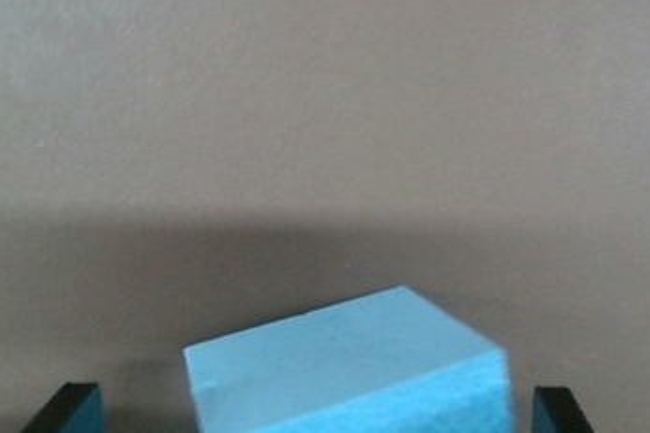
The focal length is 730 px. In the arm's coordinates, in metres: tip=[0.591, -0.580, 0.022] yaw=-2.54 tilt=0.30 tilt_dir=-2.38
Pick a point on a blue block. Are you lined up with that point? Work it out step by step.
Blue block: at (360, 418)
Going straight down, the gripper lands at: (319, 400)
Offset right in the image ≈ -0.001 m
Offset up in the image ≈ 0.011 m (measured in the arm's xy plane; from this camera angle, the point appears below the landing spot)
Image right, in the arm's axes = (cos(yaw), sin(yaw)) = (cos(-2.54), sin(-2.54)) = (-0.824, -0.566)
Image up, in the arm's axes = (-sin(yaw), cos(yaw)) = (0.566, -0.824)
Move = offset right * image right + offset up * image up = -0.001 * (-0.824, -0.566) + 0.011 * (0.566, -0.824) = (0.007, -0.008) m
New position = tip + move = (0.591, -0.580) + (0.007, -0.008) = (0.598, -0.588) m
Distance to move = sqrt(0.007^2 + (-0.008)^2) = 0.011 m
Lined up (within 0.02 m)? 0.011 < 0.02, so yes
